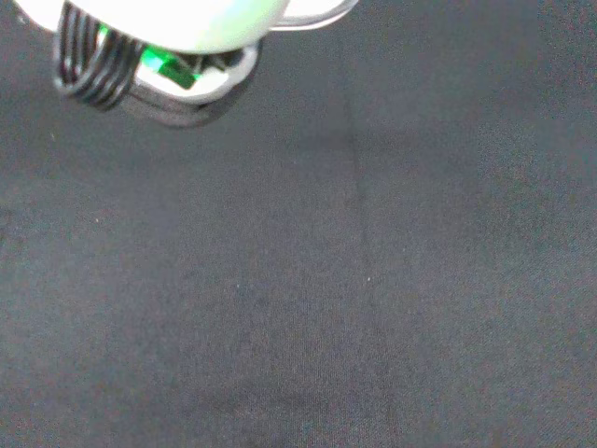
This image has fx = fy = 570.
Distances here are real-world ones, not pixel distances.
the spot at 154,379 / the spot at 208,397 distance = 2.4 cm
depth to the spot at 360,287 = 23.8 cm
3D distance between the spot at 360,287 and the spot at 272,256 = 4.3 cm
